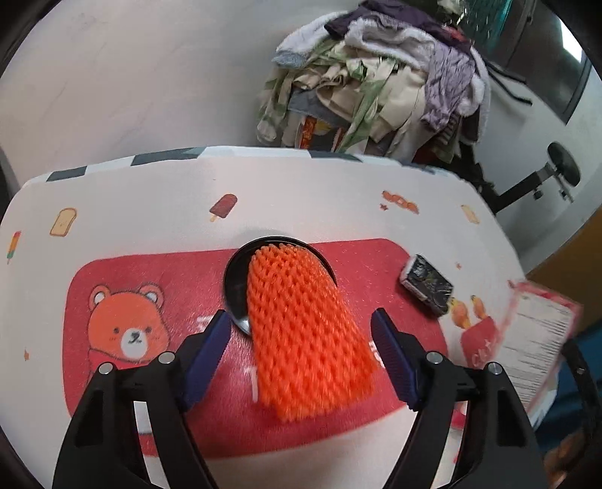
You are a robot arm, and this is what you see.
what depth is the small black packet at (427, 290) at 0.206 m.
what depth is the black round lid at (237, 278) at 0.176 m.
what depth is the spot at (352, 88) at 0.489 m.
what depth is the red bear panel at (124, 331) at 0.142 m.
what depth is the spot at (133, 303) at 0.157 m.
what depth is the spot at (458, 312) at 0.224 m.
